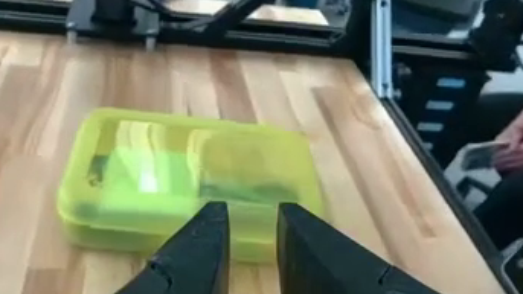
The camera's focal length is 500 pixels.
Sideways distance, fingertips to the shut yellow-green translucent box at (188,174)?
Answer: 3.4 cm to the left
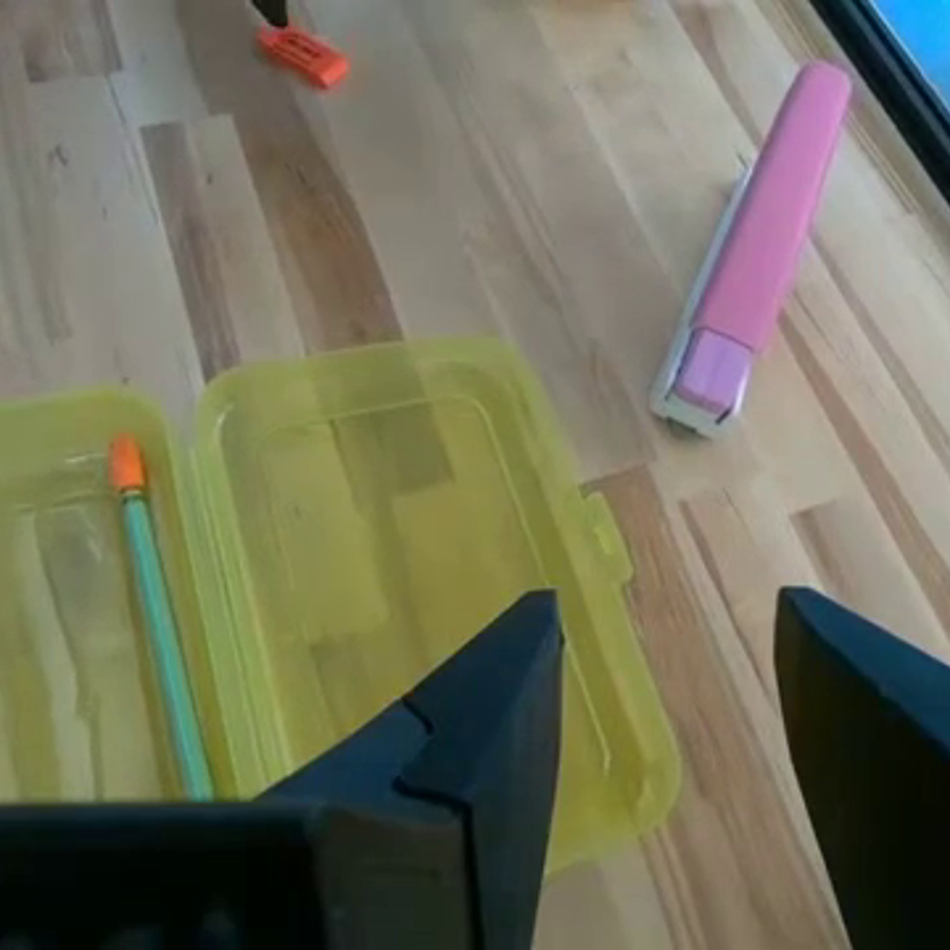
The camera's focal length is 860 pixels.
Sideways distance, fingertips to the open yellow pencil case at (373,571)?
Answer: 10.3 cm to the left
